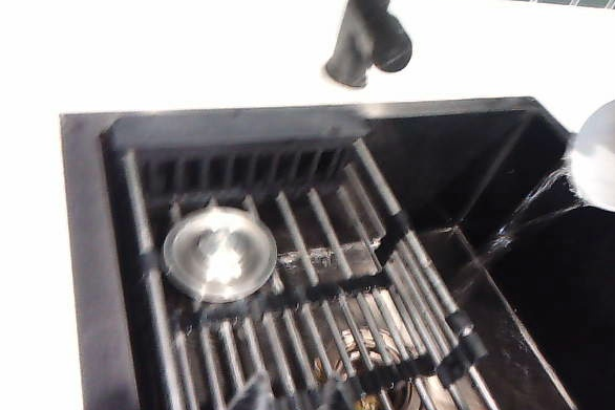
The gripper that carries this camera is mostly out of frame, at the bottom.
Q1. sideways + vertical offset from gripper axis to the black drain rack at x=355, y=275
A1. 1.6 centimetres right; 17.7 centimetres down.

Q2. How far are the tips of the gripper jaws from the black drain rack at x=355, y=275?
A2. 32.2 centimetres.

